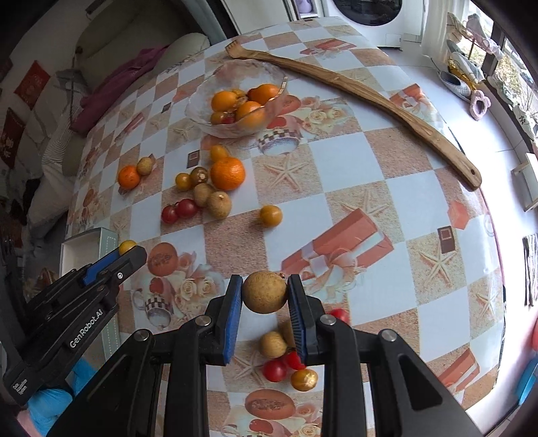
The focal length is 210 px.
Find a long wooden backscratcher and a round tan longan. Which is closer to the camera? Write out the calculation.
Long wooden backscratcher: pixel (363, 97), depth ≈ 19.4 cm
Round tan longan: pixel (265, 292), depth ≈ 10.8 cm
Depths: 10.8 < 19.4
Closer: round tan longan
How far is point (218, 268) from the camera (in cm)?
20.5
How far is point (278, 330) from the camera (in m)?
0.174
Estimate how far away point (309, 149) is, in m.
0.209
